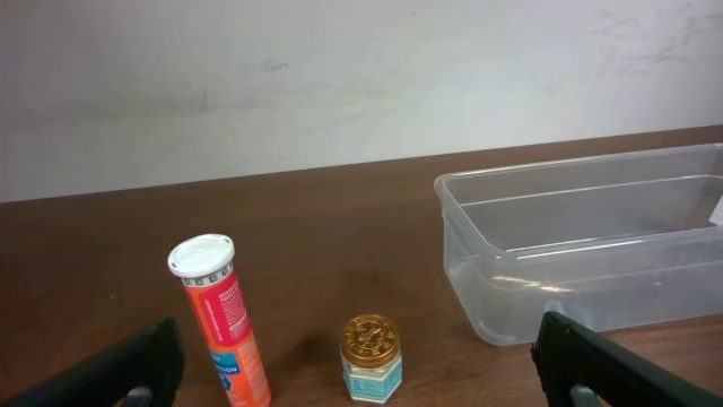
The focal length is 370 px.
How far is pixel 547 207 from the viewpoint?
1.246ft

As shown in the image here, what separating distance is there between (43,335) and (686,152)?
25.99 inches

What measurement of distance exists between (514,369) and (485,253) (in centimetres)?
9.6

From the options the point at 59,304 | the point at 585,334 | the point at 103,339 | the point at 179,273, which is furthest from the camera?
the point at 59,304

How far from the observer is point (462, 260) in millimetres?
318

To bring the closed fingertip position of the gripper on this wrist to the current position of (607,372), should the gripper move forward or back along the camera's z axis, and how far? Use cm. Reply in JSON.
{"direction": "back", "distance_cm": 2.7}

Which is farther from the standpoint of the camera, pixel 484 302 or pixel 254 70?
pixel 254 70

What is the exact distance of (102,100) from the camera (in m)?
0.536

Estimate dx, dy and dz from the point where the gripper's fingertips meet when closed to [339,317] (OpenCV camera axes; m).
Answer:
(-0.020, 0.068, 0.236)

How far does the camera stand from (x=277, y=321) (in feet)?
1.084

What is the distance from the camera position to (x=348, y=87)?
0.572m

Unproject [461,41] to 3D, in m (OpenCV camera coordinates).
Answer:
(0.152, -0.251, 0.561)

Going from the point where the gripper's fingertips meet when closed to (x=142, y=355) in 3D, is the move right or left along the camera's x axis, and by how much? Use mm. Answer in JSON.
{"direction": "left", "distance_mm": 47}

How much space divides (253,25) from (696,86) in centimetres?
76.3

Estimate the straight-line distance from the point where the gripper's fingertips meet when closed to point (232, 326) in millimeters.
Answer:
143

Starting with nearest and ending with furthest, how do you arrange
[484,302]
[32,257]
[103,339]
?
[484,302] < [103,339] < [32,257]

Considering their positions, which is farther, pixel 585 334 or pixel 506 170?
pixel 506 170

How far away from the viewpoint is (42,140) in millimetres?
552

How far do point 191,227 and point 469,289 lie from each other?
0.363 metres

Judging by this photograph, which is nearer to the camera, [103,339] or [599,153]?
[103,339]

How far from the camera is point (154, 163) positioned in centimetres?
59.0

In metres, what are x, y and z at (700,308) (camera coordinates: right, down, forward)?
(0.283, 0.086, 0.304)

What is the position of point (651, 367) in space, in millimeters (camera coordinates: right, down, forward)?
(51, 29, 65)

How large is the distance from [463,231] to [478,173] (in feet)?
0.282

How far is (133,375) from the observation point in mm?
76

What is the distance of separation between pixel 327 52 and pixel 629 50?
50.1cm

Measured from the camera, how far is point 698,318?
30.6cm
